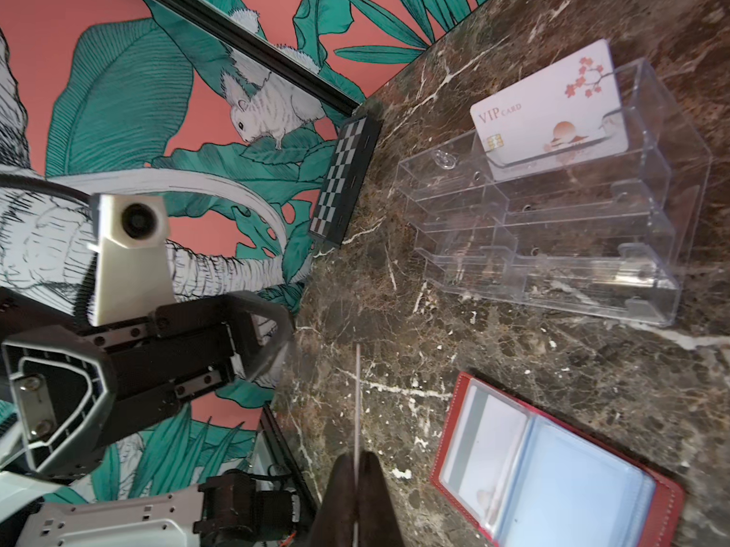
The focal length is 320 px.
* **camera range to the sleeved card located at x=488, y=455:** 262 mm
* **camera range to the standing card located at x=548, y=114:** 203 mm
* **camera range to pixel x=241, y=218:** 728 mm
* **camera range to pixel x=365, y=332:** 485 mm
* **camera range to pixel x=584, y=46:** 307 mm
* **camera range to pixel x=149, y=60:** 626 mm
